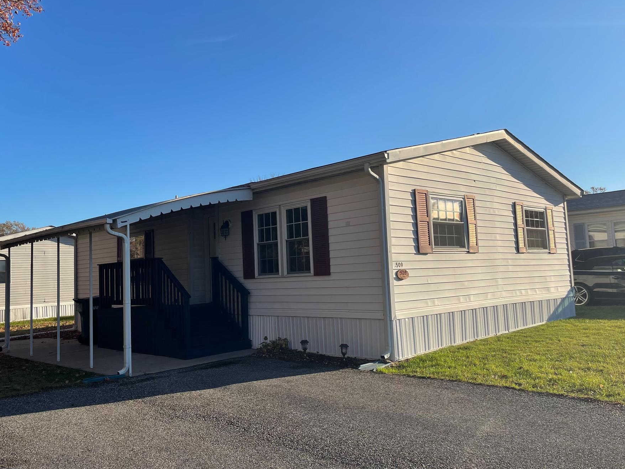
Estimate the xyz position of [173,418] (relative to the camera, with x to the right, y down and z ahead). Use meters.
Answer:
(-1.54, 2.02, 5.25)

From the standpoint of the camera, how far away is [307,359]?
845 cm

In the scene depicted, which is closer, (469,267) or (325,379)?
(325,379)

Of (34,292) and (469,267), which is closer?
(469,267)

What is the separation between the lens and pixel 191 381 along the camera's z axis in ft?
23.0

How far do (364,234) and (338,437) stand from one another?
13.6 feet

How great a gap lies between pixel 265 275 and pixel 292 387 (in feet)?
11.4

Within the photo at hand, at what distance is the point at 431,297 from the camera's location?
8.65 m

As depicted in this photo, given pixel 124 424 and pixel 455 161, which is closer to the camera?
pixel 124 424

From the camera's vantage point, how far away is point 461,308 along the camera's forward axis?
9304 mm

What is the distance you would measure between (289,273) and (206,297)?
281cm

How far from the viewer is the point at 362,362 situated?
7.92 metres

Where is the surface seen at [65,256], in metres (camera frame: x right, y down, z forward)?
(-11.65, 1.04, 22.11)

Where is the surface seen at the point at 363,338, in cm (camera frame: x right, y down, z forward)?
(86, 176, 813)

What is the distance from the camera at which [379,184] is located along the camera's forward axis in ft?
25.7

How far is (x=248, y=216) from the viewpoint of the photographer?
999 cm

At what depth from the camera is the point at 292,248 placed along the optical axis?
30.6ft

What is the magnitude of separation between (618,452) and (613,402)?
160 centimetres

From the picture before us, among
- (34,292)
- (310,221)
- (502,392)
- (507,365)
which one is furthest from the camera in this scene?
(34,292)

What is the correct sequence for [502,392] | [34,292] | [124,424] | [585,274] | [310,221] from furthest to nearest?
[34,292] > [585,274] > [310,221] > [502,392] > [124,424]

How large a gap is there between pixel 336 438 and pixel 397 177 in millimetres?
4904

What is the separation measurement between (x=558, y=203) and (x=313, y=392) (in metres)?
9.98

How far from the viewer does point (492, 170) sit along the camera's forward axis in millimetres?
10835
